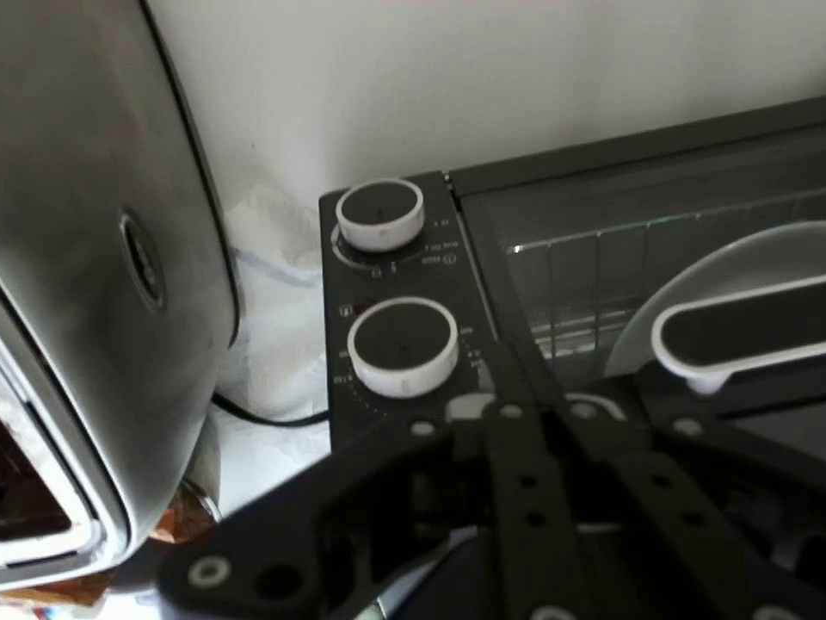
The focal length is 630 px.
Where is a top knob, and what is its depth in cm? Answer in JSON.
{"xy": [380, 207], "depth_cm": 29.8}
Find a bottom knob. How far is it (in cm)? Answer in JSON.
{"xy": [403, 334], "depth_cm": 23.8}
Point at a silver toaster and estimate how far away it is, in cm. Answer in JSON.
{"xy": [40, 291], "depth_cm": 19.7}
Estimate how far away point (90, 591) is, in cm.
29.2
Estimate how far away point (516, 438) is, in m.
0.12
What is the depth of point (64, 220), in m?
0.21
